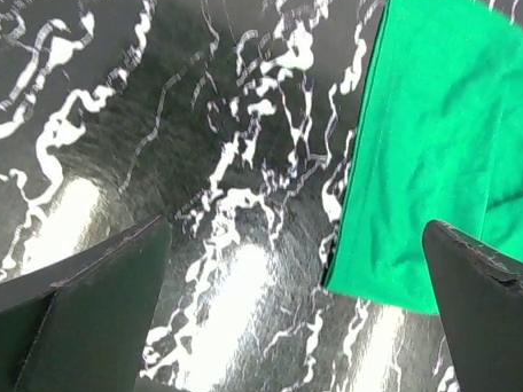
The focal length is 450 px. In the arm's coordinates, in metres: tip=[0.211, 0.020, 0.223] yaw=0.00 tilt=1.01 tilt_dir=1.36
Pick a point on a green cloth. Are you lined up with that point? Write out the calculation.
Green cloth: pixel (482, 138)
Going straight down, the gripper lands at: (209, 224)
Gap right in the image ≈ 0.263 m
Gap up in the image ≈ 0.088 m
Image right, in the arm's axes = (cos(yaw), sin(yaw)) = (cos(0.00), sin(0.00)) = (1.000, 0.000)
Image up, in the arm's axes = (-sin(yaw), cos(yaw)) = (0.000, 1.000)
Move = gap right × image right + gap up × image up = 0.263 × (1.000, 0.000) + 0.088 × (0.000, 1.000) = (0.263, 0.088) m
Target = tip + move = (0.211, 0.020) + (0.263, 0.088) = (0.474, 0.108) m
Distance to move = √(0.263² + 0.088²) = 0.277 m
Lined up (within 0.02 m)? 0.277 ≥ 0.02, so no
